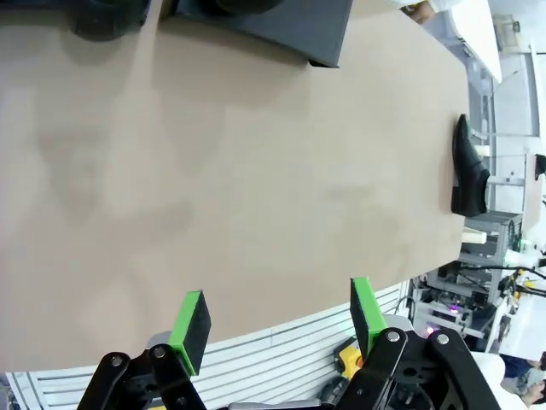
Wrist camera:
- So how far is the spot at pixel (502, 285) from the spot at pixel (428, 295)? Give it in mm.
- It's about 755 millimeters.
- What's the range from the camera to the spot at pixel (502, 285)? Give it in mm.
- It's roughly 1971 millimeters from the lens.
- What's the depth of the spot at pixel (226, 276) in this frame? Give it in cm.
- Depth: 37.9 centimeters.
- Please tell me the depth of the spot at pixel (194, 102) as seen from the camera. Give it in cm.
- Roughly 32.6 centimeters.
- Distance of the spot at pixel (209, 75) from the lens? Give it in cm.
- Its depth is about 33.1 centimeters.
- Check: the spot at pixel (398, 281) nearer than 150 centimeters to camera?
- Yep
